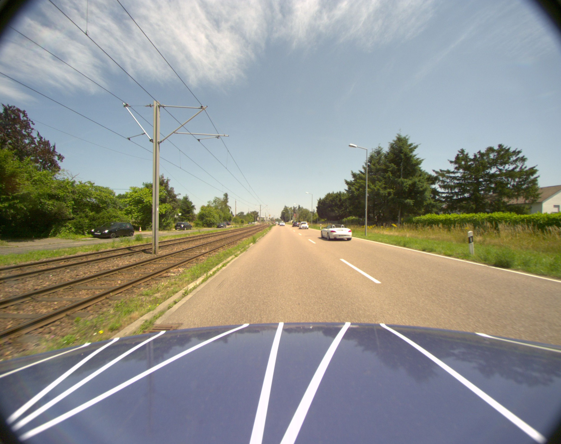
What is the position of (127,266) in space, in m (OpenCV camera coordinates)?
(-6.03, 1.64, 7.69)

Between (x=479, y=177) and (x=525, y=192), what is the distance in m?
6.49

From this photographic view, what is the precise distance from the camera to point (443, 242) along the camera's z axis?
12381 millimetres

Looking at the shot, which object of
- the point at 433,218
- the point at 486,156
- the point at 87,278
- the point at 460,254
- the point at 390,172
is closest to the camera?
the point at 87,278

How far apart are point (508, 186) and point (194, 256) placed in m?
45.8

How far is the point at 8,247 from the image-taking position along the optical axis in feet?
39.1

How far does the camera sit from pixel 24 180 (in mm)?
13215

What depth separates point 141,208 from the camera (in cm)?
2773

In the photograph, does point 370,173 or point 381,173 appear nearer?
point 381,173

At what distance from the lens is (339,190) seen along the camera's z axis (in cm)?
5855

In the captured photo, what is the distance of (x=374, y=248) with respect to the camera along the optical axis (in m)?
11.2

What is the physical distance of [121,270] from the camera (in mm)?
7039

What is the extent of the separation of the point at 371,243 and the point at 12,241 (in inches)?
1019

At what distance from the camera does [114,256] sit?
9764mm

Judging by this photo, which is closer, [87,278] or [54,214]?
[87,278]

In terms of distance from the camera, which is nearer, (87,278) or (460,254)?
(87,278)

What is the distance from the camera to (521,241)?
9.23 meters

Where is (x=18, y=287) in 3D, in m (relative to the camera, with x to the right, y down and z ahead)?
(-6.95, 1.66, 5.21)

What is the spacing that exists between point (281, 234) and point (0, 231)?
24.9 m

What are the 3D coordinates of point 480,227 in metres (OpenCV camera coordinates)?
(17.56, 0.33, 17.39)

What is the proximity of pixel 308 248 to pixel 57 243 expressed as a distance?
18.5 meters

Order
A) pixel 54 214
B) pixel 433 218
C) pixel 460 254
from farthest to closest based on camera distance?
pixel 433 218 > pixel 54 214 > pixel 460 254

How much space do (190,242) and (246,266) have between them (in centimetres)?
1005
